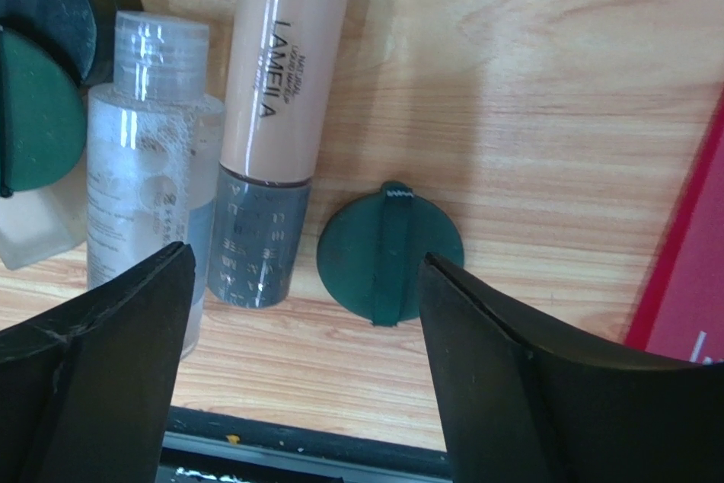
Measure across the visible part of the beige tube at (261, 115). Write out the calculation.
Physical span ≈ 2.9 cm
Opposite edges: (226, 110), (322, 125)
Span in pixels = √((322 - 226)² + (125 - 110)²) = 97 px
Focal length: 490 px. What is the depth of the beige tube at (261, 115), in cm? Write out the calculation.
Depth = focal length · physical span / span in pixels = 490 · 2.9 / 97 = 14.6 cm
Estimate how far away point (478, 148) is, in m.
0.17
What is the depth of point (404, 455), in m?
0.22
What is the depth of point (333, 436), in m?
0.22
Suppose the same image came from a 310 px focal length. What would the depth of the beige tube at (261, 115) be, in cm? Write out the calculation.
Depth = focal length · physical span / span in pixels = 310 · 2.9 / 97 = 9.3 cm
